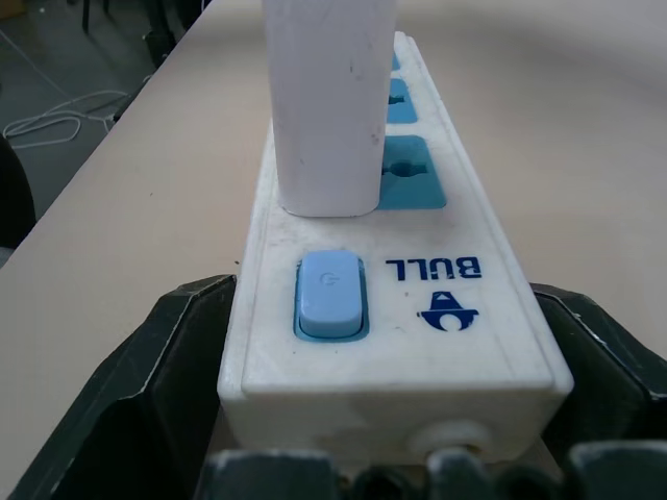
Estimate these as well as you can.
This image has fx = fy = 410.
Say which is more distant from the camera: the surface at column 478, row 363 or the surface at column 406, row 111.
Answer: The surface at column 406, row 111
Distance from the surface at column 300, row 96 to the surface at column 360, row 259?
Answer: About 3.2 cm
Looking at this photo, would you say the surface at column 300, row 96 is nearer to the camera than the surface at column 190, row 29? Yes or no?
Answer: Yes
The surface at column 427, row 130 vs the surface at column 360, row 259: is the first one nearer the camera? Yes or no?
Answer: No
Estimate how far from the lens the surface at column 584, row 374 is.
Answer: About 6.7 cm
